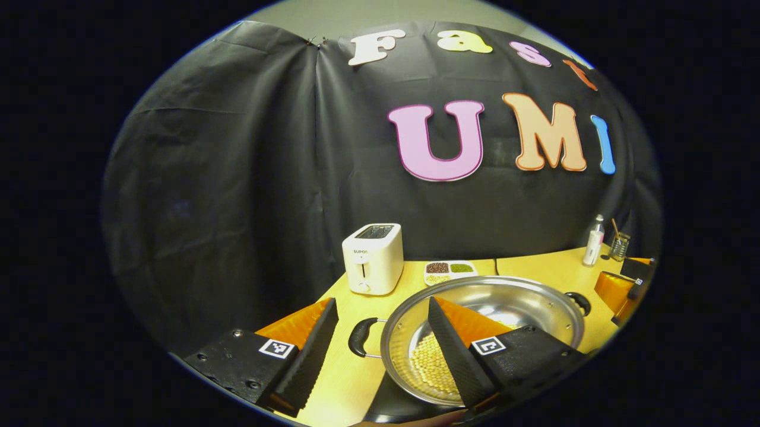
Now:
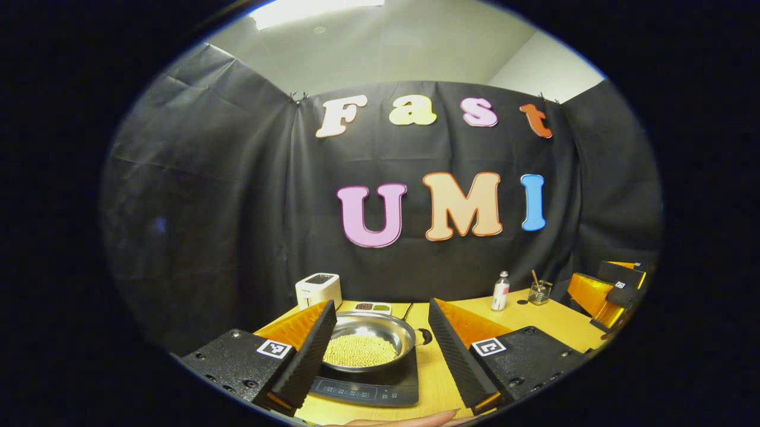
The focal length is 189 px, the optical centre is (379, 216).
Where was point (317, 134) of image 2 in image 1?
[350, 63]
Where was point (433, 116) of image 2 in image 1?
[489, 47]
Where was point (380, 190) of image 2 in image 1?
[449, 107]
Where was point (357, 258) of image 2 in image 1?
[421, 201]
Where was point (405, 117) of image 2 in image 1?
[457, 45]
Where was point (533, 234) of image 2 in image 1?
[608, 178]
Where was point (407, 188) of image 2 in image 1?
[484, 106]
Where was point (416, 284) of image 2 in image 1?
[503, 233]
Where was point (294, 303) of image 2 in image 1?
[339, 273]
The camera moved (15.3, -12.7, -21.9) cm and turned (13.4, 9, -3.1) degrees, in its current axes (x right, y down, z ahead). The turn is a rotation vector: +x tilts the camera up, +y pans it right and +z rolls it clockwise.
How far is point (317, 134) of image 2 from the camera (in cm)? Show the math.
Same point in image 1: (350, 63)
Lens distortion: too large to triangulate
Depth ≈ 92.0 cm
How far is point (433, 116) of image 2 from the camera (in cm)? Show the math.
Same point in image 1: (489, 47)
Lens distortion: too large to triangulate
Depth ≈ 80.2 cm
